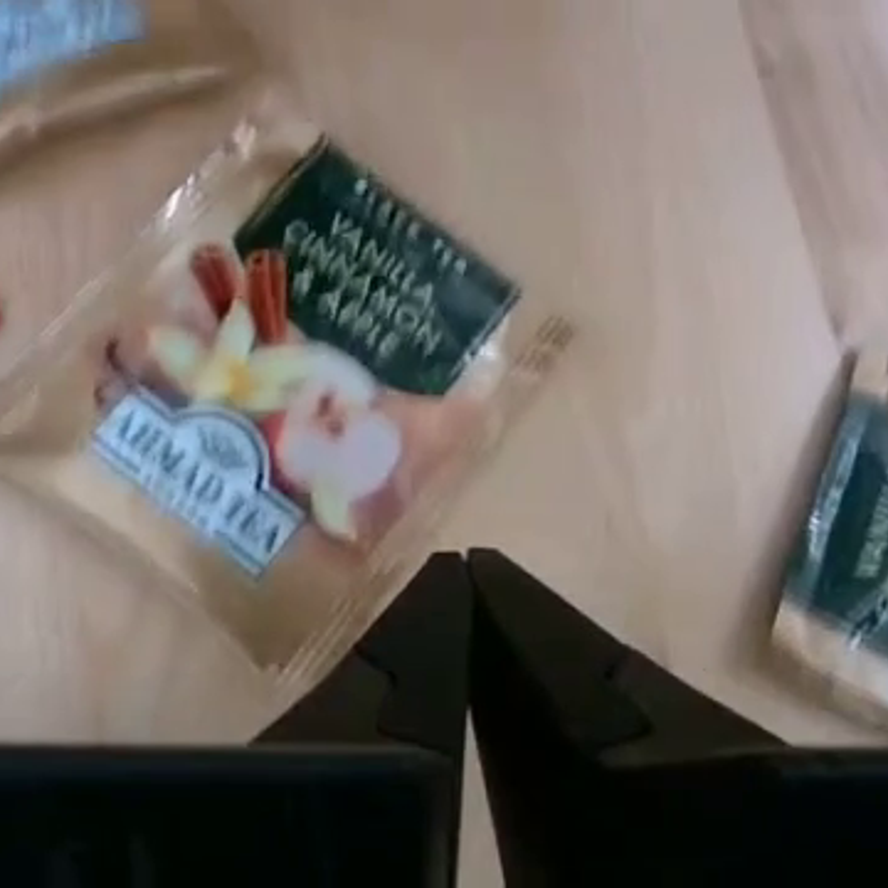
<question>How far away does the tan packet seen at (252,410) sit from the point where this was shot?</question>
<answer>Its depth is about 0.128 m.</answer>
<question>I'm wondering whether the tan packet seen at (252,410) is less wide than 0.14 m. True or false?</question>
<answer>True.</answer>
